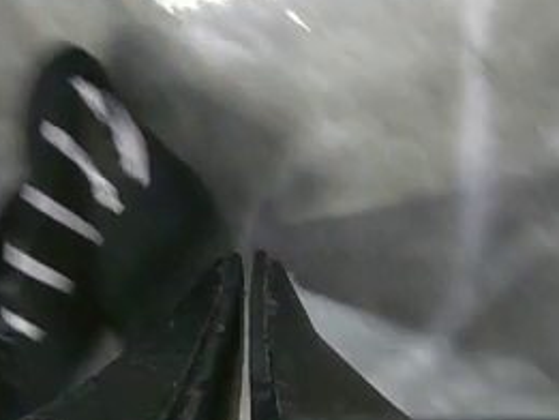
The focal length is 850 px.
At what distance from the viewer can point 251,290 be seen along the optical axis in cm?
13.2

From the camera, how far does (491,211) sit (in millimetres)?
131

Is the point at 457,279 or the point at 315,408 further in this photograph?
the point at 457,279

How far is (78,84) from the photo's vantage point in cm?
15.2

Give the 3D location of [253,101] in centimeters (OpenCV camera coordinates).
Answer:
(-0.4, -1.9, 14.4)

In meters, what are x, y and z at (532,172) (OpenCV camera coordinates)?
(0.038, -0.006, 0.126)

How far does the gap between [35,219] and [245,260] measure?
39 mm

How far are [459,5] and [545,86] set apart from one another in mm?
17

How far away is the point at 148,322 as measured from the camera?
0.154 metres

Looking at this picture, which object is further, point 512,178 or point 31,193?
point 31,193

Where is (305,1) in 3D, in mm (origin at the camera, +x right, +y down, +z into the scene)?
(4, -33, 133)

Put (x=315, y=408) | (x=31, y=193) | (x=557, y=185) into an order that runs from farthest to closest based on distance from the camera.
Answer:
(x=31, y=193) > (x=557, y=185) > (x=315, y=408)

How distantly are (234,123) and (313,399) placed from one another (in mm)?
72

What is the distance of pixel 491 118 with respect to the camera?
0.412 ft

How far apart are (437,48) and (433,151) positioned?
1.6cm

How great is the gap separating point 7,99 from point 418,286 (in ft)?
0.304

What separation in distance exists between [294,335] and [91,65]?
2.91 inches

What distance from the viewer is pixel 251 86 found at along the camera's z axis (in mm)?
143

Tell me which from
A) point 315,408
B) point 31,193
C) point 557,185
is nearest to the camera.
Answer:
point 315,408

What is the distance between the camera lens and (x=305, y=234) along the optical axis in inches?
5.89

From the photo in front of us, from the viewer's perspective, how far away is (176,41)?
0.148 metres

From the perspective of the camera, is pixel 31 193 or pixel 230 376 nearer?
pixel 230 376

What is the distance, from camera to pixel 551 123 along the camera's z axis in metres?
0.122
